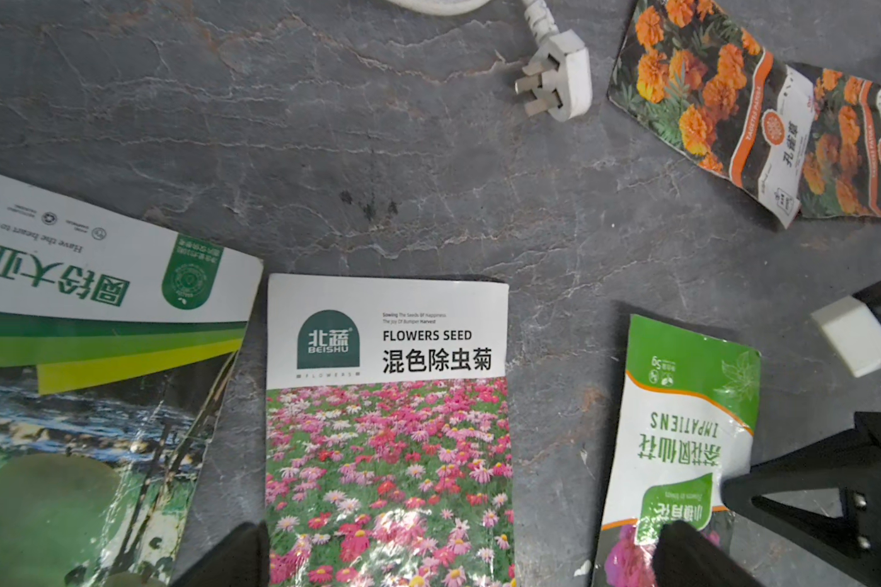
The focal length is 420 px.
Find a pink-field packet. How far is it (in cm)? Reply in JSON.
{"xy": [390, 510], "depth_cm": 18.2}
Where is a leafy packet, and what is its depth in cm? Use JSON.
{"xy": [688, 408], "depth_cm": 25.1}
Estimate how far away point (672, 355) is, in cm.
24.8
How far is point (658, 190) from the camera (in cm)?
26.3
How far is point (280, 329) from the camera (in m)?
0.170
